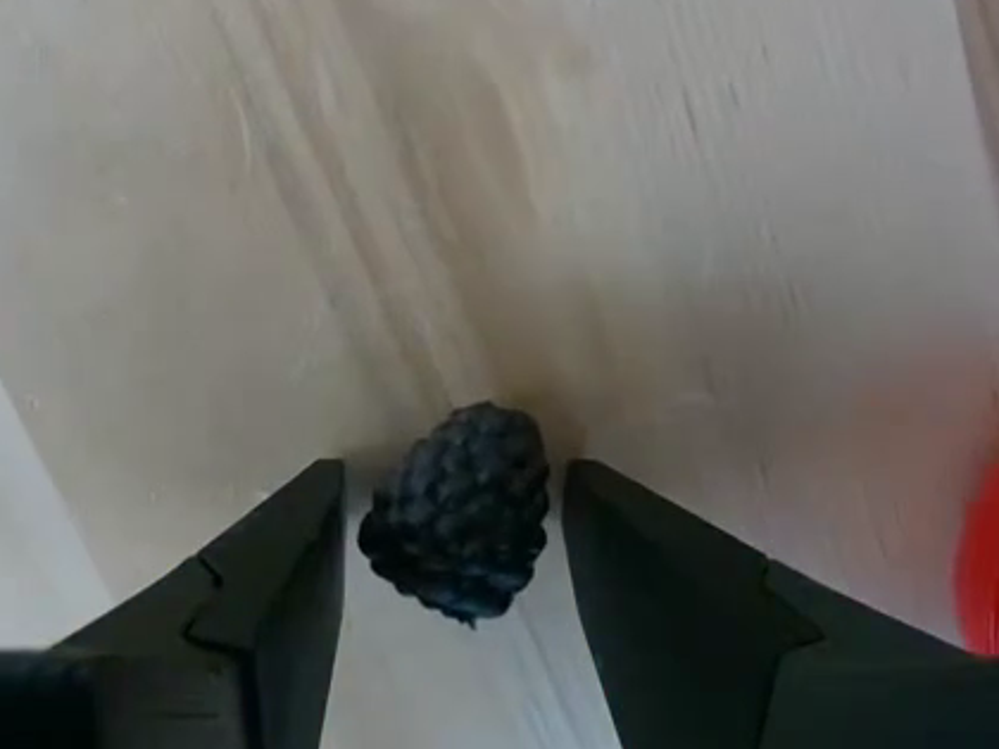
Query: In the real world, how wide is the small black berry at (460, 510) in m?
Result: 0.022 m
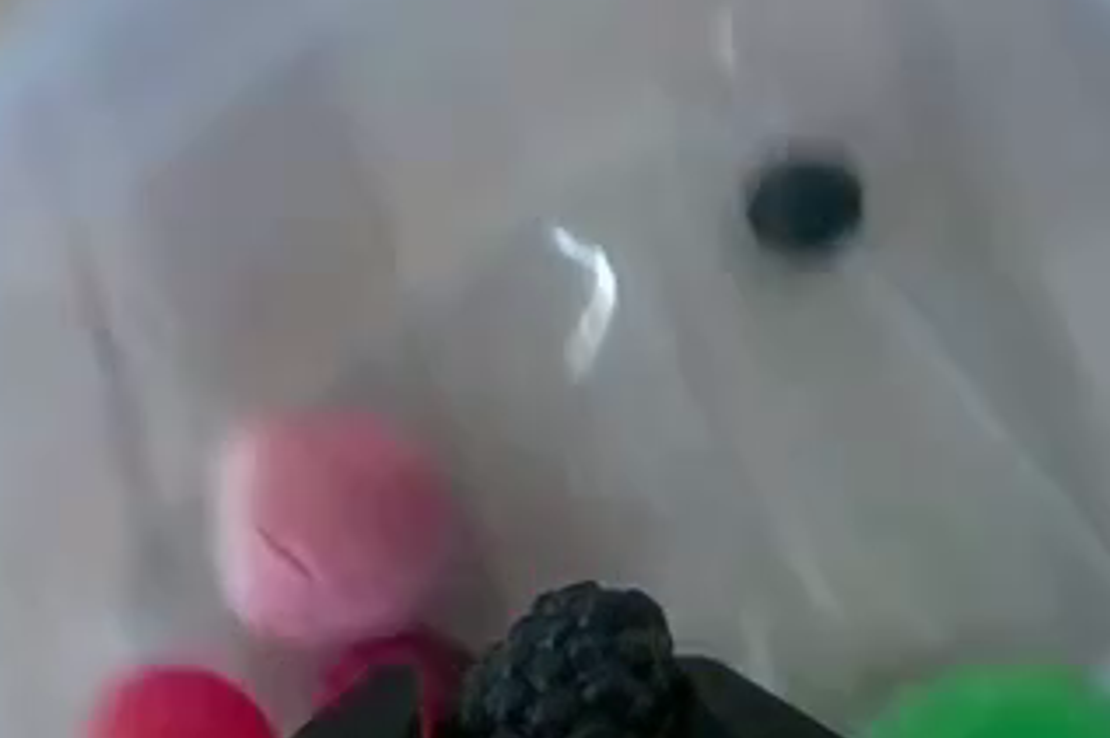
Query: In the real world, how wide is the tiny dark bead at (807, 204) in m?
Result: 0.017 m
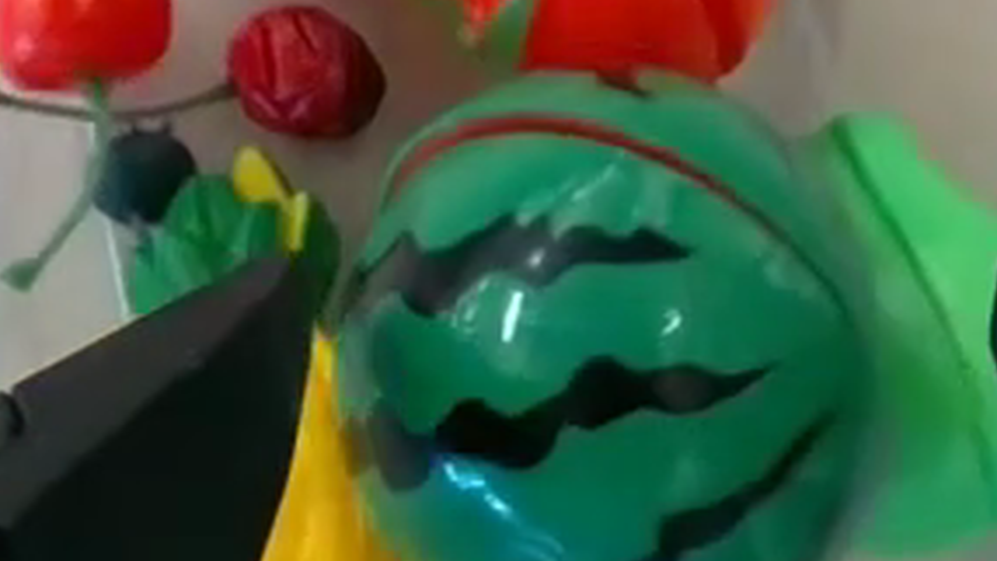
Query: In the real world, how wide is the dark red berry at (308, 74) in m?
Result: 0.024 m
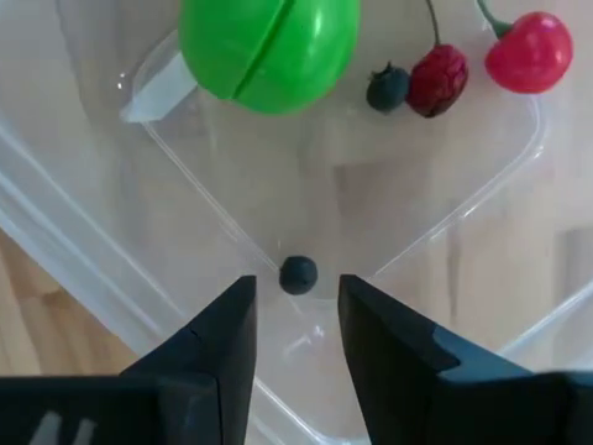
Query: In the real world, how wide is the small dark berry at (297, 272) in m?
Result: 0.015 m
